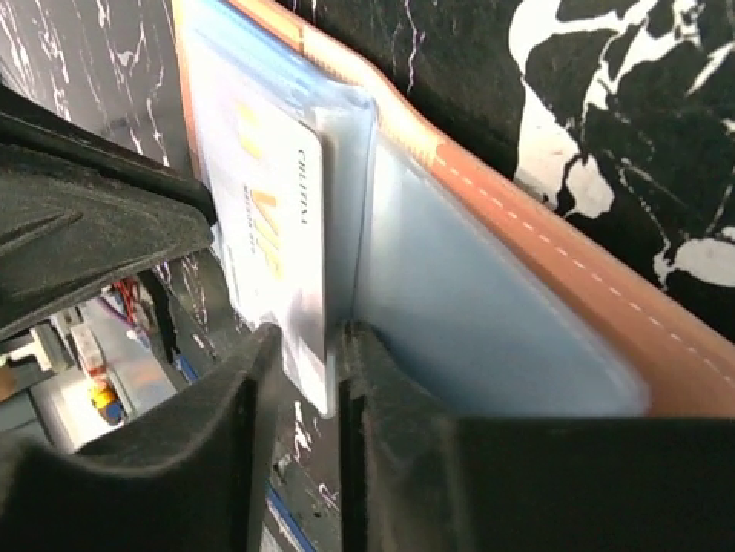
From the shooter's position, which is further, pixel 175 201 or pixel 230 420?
pixel 175 201

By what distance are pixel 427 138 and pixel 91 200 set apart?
0.099 metres

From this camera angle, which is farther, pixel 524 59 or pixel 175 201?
pixel 175 201

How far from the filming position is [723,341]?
74 mm

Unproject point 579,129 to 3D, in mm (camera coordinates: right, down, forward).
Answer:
(29, -20, 82)

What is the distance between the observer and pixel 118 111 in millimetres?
263

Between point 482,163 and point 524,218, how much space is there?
12 millimetres

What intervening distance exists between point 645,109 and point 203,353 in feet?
0.954

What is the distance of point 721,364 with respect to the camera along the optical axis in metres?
0.073

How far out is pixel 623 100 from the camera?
0.076 metres

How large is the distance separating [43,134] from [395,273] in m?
0.105

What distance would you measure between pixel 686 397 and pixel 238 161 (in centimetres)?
10.9

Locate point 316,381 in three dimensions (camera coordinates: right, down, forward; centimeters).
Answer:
(-1.3, 2.8, 15.9)

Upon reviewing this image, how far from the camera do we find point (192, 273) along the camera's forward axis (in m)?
0.270

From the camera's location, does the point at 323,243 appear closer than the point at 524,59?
No

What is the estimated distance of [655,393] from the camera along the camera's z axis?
3.19 inches

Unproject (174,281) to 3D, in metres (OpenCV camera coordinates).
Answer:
(-0.099, 0.003, 0.305)

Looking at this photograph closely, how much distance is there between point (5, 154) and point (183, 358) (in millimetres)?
246

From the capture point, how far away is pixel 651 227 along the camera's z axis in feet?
0.261

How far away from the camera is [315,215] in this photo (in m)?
0.123

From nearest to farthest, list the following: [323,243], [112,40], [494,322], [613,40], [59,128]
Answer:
[613,40]
[494,322]
[323,243]
[59,128]
[112,40]

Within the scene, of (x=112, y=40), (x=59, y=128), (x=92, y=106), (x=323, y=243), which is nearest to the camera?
(x=323, y=243)

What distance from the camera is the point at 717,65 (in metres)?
0.066
